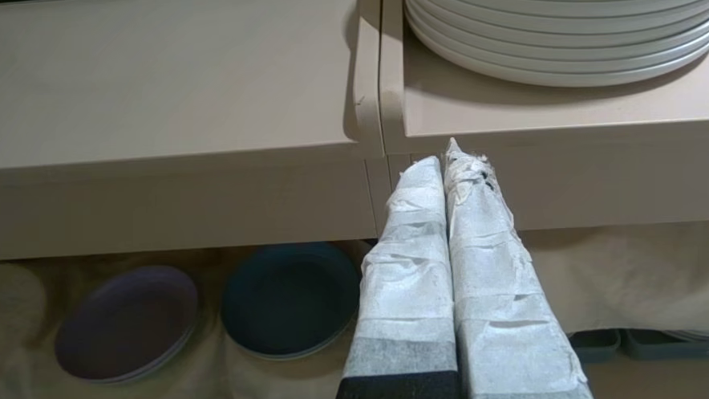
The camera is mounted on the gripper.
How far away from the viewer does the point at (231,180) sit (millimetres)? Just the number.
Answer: 349
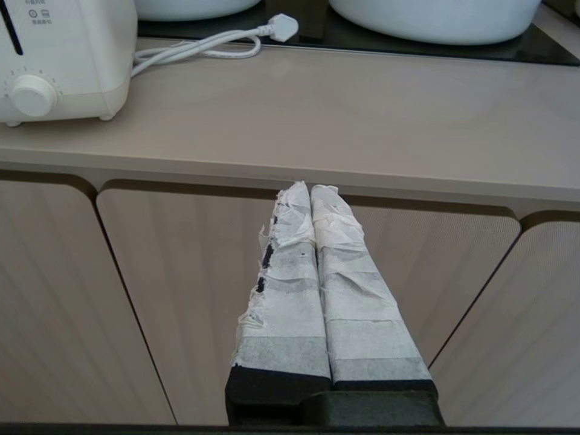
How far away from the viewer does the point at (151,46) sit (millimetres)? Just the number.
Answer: 506
